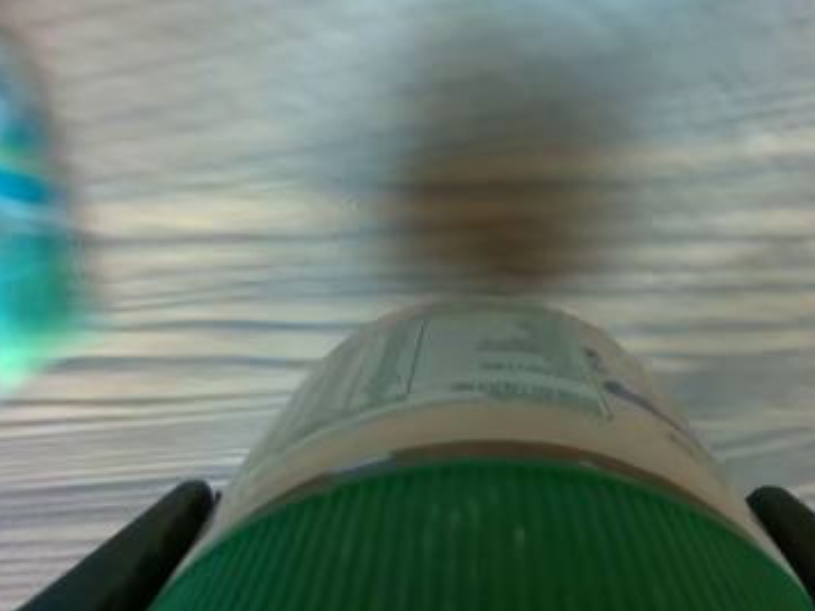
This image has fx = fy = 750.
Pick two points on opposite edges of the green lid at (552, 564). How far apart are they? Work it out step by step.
Physical span ≈ 5.0 cm
Endpoints: (193, 564), (774, 564)
Span in the image = 774 - 193 = 581 px
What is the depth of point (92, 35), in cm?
16.9
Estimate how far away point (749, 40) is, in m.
0.166
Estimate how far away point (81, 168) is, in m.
0.176
